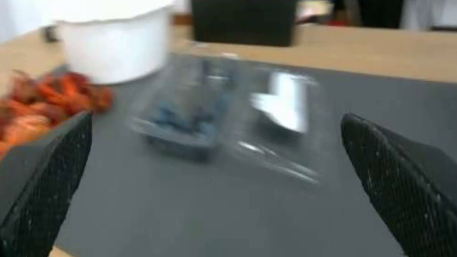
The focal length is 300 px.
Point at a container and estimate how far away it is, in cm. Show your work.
Position in the image: (113, 30)
Endpoints: (63, 40), (168, 32)
Size in the image = sqrt((168 - 63)^2 + (40 - 32)^2) = 105 px
Real size ≈ 17.7 cm
Distance = focal length * real size / size in the image = 300 * 17.7 / 105 = 50.6 cm
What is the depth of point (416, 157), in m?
0.09
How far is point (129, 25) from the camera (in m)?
0.47
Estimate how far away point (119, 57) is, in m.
0.49
